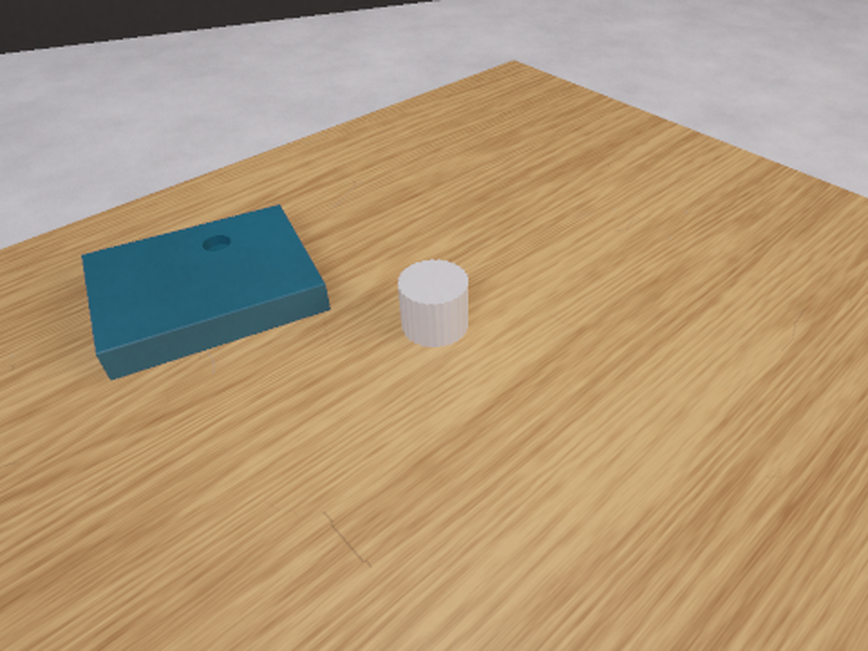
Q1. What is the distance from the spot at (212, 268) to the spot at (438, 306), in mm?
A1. 101

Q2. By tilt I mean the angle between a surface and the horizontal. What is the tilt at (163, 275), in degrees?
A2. 0

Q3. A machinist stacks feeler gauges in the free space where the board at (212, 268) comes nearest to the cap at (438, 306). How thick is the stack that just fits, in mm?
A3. 31

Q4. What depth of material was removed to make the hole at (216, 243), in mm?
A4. 5

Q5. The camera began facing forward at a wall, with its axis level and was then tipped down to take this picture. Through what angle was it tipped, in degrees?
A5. 43

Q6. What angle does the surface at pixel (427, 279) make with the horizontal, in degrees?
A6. 0

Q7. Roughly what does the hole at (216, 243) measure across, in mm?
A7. 12

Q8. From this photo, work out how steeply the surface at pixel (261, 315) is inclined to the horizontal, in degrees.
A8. 89

